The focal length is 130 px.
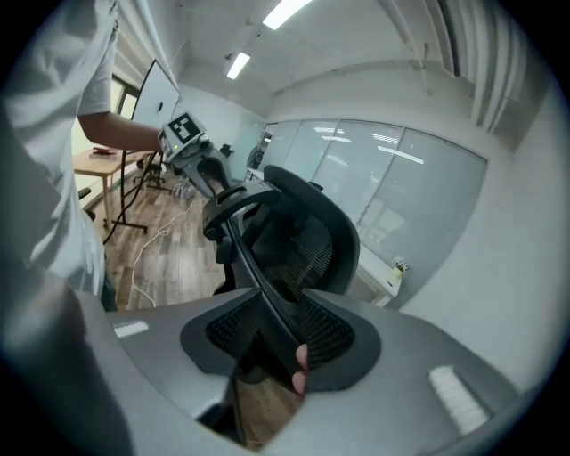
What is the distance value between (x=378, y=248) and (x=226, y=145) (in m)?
4.234

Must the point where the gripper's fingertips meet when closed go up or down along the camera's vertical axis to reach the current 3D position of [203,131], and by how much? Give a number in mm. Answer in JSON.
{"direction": "up", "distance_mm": 259}

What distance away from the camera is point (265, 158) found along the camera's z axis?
3.526m

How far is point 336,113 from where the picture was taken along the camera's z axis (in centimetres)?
182.0

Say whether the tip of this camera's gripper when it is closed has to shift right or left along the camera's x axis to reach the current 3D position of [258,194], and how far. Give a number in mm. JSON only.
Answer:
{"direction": "left", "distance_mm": 26}

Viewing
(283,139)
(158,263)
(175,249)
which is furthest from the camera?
(283,139)

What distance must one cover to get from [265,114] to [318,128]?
268.3 cm

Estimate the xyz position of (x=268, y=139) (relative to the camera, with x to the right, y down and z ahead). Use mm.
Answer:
(-429, -2524, 3570)

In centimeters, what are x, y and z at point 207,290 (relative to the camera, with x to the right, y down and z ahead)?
(-62.6, 54.0, 96.4)

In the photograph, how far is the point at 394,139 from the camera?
46.68 inches

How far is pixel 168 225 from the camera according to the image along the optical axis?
1335 mm

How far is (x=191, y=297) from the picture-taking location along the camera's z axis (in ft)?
2.782

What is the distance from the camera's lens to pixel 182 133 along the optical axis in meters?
0.207

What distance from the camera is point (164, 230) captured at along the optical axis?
124.6cm

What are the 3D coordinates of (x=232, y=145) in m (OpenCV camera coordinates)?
(-1.558, -2.429, 3.631)

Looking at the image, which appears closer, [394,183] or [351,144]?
[394,183]

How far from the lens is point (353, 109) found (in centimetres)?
157.7

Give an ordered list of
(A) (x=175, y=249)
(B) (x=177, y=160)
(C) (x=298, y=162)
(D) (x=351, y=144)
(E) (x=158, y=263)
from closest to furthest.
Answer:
1. (B) (x=177, y=160)
2. (E) (x=158, y=263)
3. (A) (x=175, y=249)
4. (D) (x=351, y=144)
5. (C) (x=298, y=162)

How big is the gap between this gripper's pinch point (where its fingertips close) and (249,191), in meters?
0.133

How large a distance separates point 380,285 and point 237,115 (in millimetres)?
4900

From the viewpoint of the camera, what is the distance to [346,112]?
5.518 feet

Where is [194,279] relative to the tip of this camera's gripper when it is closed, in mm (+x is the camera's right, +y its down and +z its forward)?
(-750, 409, 884)

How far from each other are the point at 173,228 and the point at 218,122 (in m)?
3.496

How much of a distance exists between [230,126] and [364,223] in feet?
14.002

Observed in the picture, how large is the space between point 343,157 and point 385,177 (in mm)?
697

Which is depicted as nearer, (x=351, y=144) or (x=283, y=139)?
(x=351, y=144)

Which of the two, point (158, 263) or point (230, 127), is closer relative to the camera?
point (158, 263)
